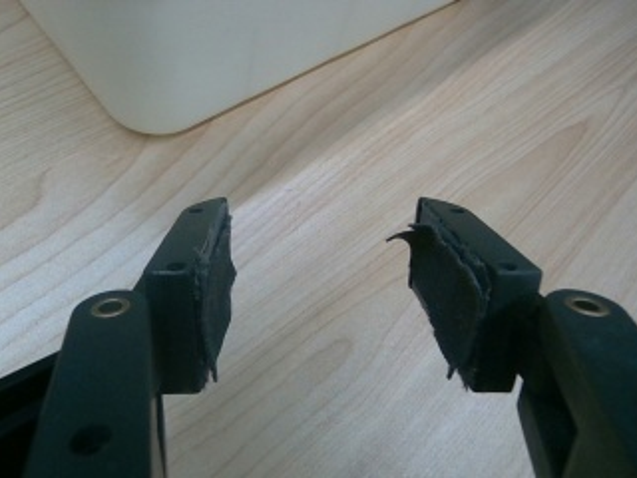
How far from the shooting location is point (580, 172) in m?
0.23

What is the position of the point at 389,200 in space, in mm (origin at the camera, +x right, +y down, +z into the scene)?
(31, -18, 198)

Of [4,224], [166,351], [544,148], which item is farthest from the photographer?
[544,148]

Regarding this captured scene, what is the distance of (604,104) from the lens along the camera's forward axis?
26.1 centimetres

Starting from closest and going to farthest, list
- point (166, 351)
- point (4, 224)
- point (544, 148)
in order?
point (166, 351), point (4, 224), point (544, 148)

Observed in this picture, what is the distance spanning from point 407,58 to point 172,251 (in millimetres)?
209

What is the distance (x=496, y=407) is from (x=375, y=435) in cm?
4.9

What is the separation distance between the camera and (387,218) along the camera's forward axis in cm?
19.3

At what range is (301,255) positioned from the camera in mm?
176

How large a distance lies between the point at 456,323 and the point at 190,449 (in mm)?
97

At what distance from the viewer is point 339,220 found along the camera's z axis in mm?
187

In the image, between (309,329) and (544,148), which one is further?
(544,148)

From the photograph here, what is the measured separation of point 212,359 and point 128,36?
114 mm

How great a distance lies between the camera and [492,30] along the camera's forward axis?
27.6 centimetres

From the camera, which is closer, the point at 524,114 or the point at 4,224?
the point at 4,224

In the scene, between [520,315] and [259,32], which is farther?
[259,32]

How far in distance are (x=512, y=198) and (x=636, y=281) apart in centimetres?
6.5

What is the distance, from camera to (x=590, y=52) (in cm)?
28.5

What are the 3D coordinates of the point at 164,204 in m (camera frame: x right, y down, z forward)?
(-0.063, -0.014, 0.174)

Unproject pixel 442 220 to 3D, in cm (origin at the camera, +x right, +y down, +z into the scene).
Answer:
(2.8, -0.4, 9.9)

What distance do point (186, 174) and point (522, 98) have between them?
0.628 ft

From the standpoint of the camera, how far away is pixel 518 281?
0.08 metres

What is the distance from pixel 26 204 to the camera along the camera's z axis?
16.1cm
